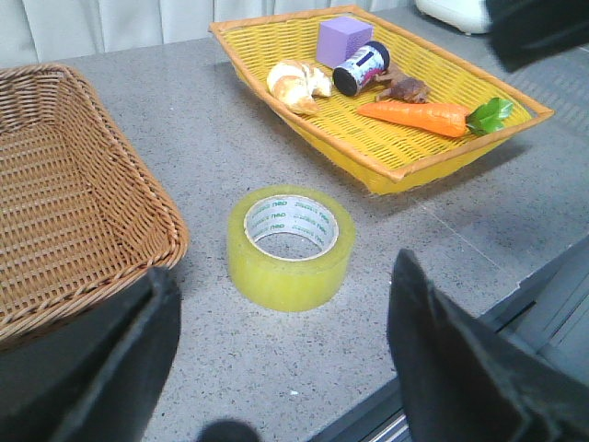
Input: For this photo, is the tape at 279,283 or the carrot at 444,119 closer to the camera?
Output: The tape
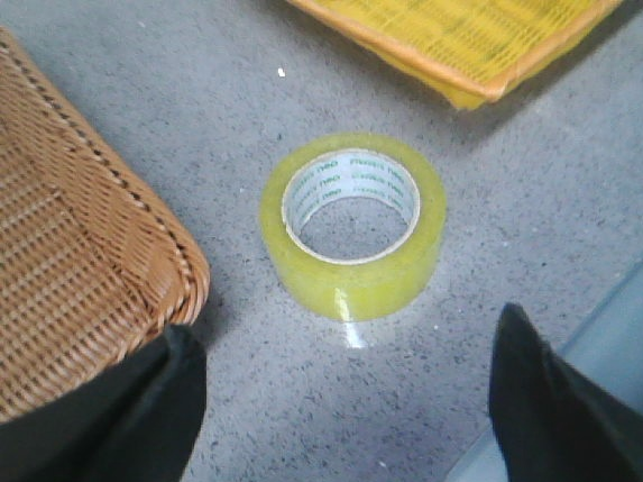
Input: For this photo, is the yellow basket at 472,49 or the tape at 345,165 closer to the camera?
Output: The tape
